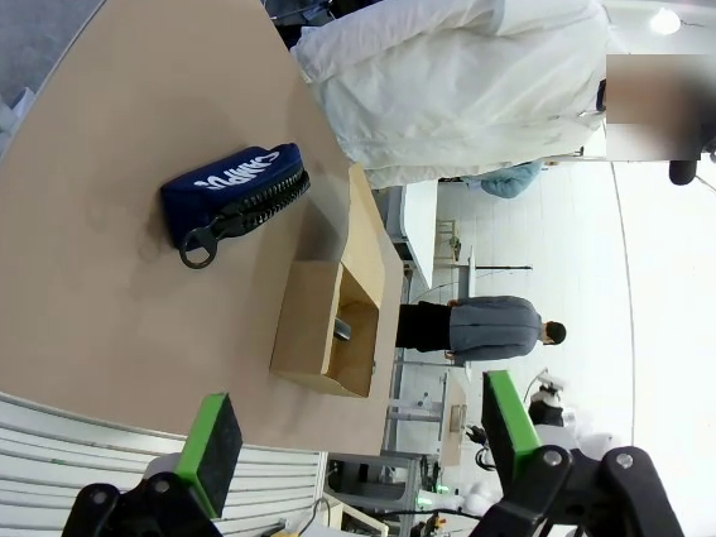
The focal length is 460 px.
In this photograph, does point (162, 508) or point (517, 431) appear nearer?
point (162, 508)

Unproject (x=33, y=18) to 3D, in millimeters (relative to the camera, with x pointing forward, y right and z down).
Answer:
(964, -963, -740)

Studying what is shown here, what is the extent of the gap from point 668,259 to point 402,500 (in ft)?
11.974

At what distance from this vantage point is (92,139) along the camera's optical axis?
35.4cm

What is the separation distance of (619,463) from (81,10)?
1672mm

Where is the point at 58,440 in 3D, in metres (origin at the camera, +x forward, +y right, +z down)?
(0.441, -0.359, 0.208)

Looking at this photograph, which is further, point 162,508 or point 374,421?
point 374,421

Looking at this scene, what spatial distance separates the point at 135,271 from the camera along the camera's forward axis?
0.419 m

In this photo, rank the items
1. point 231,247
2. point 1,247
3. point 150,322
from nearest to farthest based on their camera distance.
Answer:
1. point 1,247
2. point 150,322
3. point 231,247

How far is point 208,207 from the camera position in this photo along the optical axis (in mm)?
427

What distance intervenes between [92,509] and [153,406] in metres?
0.406

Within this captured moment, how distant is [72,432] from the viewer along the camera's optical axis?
462 mm

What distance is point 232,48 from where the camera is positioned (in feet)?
1.795

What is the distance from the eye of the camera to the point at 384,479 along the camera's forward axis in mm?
2963

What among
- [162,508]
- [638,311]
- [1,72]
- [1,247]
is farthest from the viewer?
[638,311]

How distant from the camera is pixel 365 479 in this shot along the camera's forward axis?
2973 millimetres

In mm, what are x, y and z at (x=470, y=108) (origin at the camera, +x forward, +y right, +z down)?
(792, 208, -295)

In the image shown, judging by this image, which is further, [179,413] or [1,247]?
[179,413]

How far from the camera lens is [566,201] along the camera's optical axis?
4.643m

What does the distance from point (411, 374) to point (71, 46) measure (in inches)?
162.97

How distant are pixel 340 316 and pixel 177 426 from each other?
49.3 cm

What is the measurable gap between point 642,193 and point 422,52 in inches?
186.05

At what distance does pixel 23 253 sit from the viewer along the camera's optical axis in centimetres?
29.4
